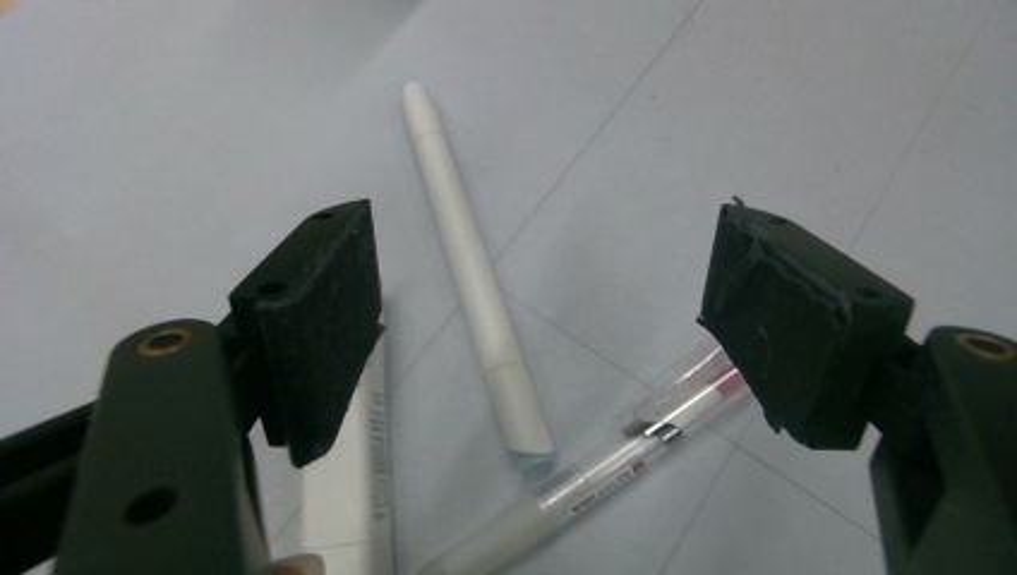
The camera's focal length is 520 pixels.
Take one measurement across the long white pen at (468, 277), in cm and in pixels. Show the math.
Real size ≈ 1.3 cm
Endpoints: (456, 282), (492, 269)
Size in the image = √((492 − 456)² + (282 − 269)²) = 38 px
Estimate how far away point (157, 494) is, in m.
0.053
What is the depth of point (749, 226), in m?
0.095
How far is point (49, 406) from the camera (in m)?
0.179
